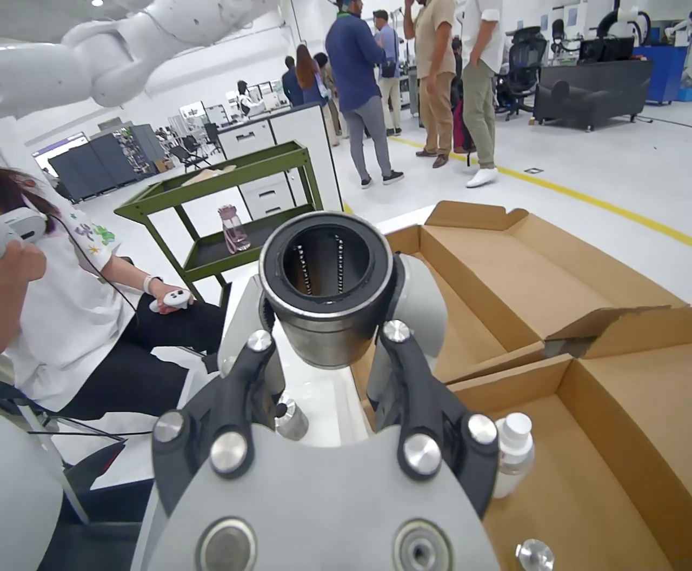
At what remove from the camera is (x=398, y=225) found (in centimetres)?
65.3

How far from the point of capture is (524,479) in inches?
9.04

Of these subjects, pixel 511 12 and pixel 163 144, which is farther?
pixel 163 144

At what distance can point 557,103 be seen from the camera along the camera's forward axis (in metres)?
2.416

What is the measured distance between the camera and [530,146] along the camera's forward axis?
91.54 inches

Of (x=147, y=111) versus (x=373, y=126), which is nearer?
(x=373, y=126)

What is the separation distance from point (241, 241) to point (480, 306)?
1044 millimetres

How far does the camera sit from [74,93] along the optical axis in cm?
36.8

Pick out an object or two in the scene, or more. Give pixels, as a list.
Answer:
- linear bearing (319, 332)

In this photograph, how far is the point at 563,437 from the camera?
0.244m

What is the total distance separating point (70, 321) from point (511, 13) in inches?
229.59

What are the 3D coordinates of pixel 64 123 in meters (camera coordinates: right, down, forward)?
(-4.847, -2.714, 4.233)

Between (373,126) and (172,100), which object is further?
(172,100)

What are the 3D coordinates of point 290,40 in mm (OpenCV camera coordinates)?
(-820, -4278, 4524)

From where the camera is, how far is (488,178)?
197.2 centimetres

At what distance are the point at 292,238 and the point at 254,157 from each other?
1.193 m

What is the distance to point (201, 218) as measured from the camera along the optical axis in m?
2.901

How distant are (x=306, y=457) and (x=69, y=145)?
684.2 cm
